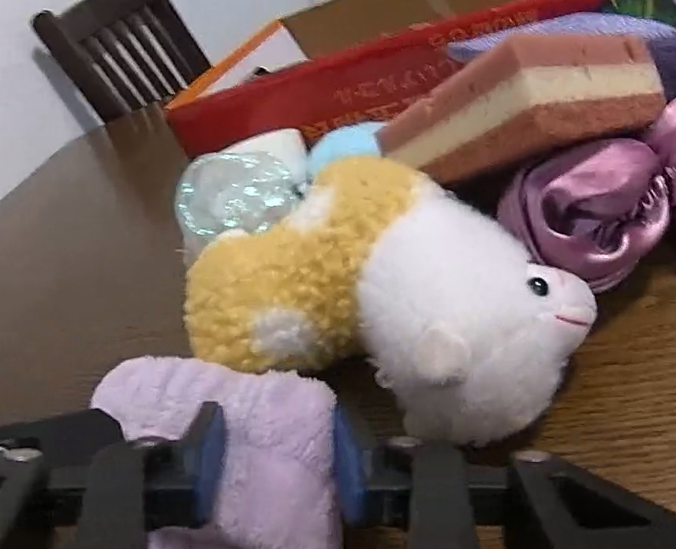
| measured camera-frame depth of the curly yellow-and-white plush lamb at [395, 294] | 6 in |
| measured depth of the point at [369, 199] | 7 in |
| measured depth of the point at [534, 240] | 7 in |
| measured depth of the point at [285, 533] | 5 in |
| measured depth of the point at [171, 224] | 16 in |
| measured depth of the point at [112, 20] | 40 in |
